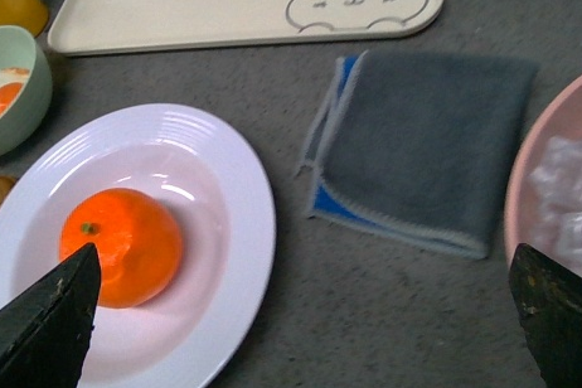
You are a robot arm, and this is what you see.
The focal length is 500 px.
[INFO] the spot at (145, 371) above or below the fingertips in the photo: Below
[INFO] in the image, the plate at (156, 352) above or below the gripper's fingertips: Below
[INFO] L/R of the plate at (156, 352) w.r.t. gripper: Left
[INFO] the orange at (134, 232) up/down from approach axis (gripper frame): Down: 12.3 centimetres
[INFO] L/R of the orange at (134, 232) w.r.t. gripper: Left
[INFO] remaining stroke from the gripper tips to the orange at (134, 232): 15.4 centimetres
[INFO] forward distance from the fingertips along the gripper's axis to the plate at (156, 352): 11.9 centimetres
